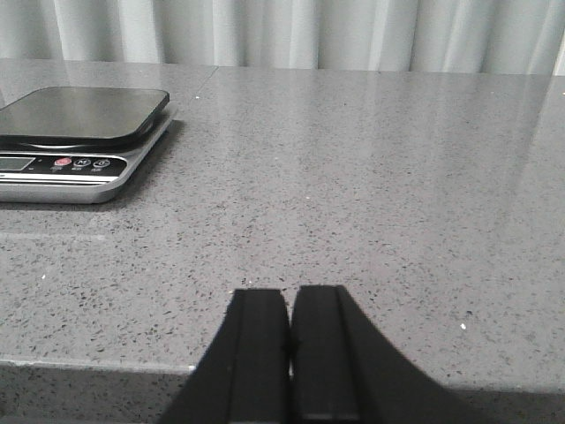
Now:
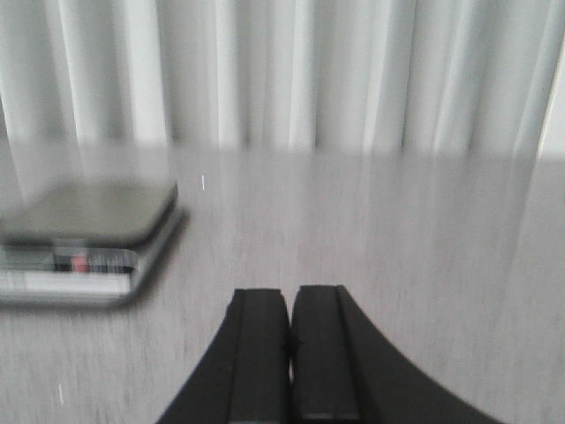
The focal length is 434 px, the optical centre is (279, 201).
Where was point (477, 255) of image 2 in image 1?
[488, 162]
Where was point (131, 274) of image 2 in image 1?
[118, 168]
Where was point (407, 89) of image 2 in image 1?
[418, 1]
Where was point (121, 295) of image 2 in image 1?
[108, 191]
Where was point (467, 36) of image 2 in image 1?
out of view
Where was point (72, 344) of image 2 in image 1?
[57, 234]
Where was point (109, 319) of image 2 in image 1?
[95, 211]
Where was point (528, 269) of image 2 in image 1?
[542, 175]
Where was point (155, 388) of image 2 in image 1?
[146, 273]
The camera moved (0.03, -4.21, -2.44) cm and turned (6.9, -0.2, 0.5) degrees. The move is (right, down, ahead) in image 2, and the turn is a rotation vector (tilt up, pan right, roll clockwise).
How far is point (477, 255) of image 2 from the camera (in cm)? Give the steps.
In image 1: (488, 162)
Lens distortion: small
Without the rotation = (488, 162) rotated by (-6.9, 0.2, -0.5) degrees = (489, 213)
Shift in y = 213 - 255 = -42 px
Pixels from centre = 213 - 201 = 12 px
Depth = (focal length × move down - pixels from centre × move ahead) / shift = (434 × (-4.21) - 12 × (-2.44)) / (-42) = (-1827.14 - (-29.28)) / (-42) = -1797.86 / (-42) = 42.8 cm
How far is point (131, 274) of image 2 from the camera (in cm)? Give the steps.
In image 1: (118, 168)
Lens distortion: small
Without the rotation = (118, 168) rotated by (-6.9, 0.2, -0.5) degrees = (120, 222)
Shift in y = 222 - 274 = -52 px
Pixels from centre = 222 - 201 = 21 px
Depth = (focal length × move down - pixels from centre × move ahead) / shift = (434 × (-4.21) - 21 × (-2.44)) / (-52) = (-1827.14 - (-51.24)) / (-52) = -1775.9 / (-52) = 34.2 cm
